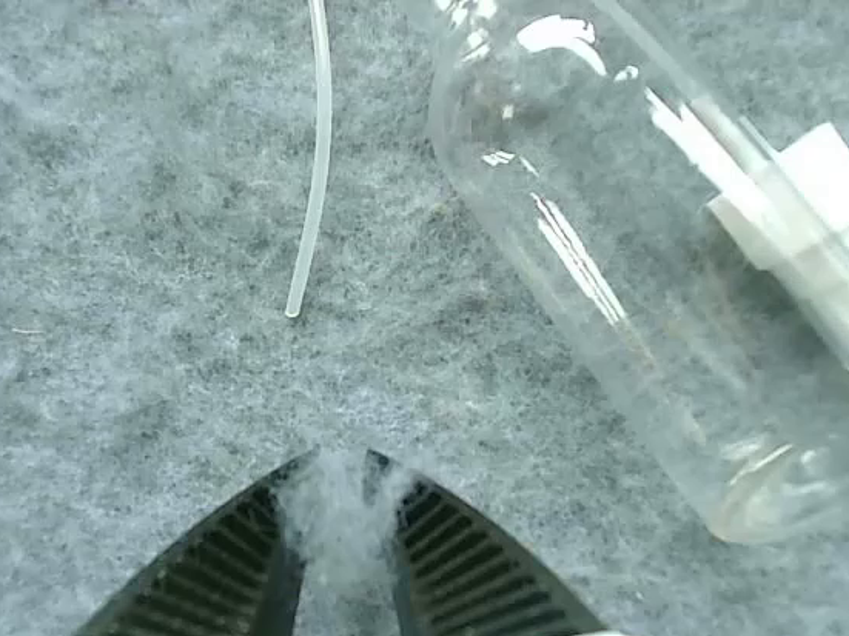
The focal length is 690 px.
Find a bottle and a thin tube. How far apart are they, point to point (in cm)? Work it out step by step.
Bottle: pixel (684, 257), depth: about 13.8 cm
Thin tube: pixel (321, 157), depth: about 14.5 cm
Difference in the image plane: about 7.5 cm
Depth difference = 14.5 - 13.8 = 0.7 cm
Distance = sqrt(difference in the image plane^2 + depth difference^2) = sqrt(7.5^2 + 0.7^2) = 7.5 cm
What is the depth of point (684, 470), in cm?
13.4
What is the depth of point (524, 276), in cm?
14.0
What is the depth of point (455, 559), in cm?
10.2
